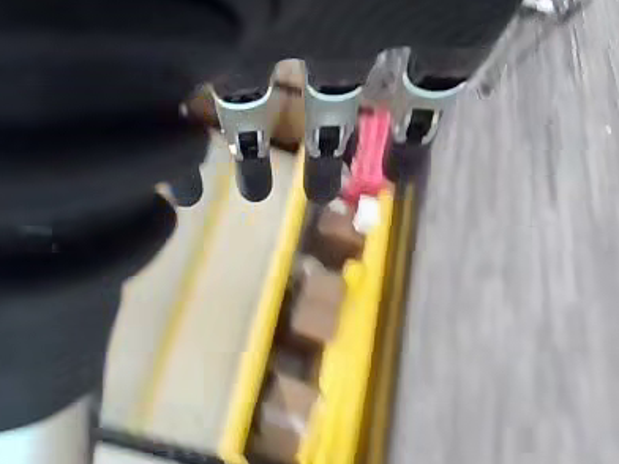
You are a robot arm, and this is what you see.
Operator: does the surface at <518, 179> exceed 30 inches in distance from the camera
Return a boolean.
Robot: true
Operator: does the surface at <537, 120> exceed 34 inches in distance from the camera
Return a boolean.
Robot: true
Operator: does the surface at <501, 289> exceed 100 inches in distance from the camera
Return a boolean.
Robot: false
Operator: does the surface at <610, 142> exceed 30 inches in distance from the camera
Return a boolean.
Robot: true
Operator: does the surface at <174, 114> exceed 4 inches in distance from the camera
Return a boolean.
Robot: false
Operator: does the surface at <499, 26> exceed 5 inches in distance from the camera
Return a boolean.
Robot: false
